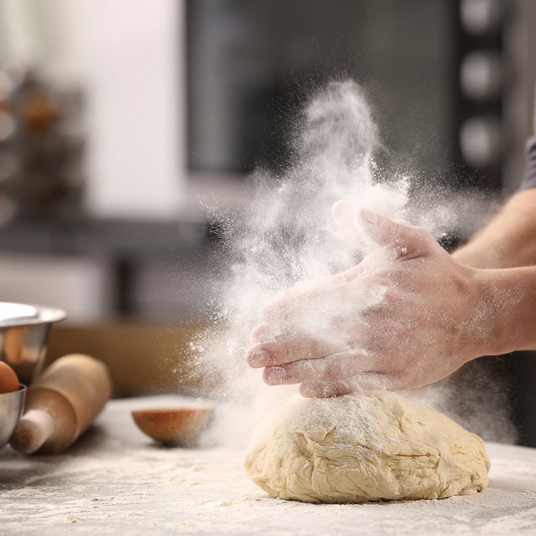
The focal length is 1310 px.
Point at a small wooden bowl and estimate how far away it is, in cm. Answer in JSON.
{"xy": [174, 423], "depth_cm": 129.2}
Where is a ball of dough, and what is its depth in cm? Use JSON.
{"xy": [366, 452], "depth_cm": 109.4}
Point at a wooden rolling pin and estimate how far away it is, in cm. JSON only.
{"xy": [61, 404], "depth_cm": 129.1}
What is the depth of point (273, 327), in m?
1.101
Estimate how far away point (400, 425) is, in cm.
112.9
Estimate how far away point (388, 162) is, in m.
1.161
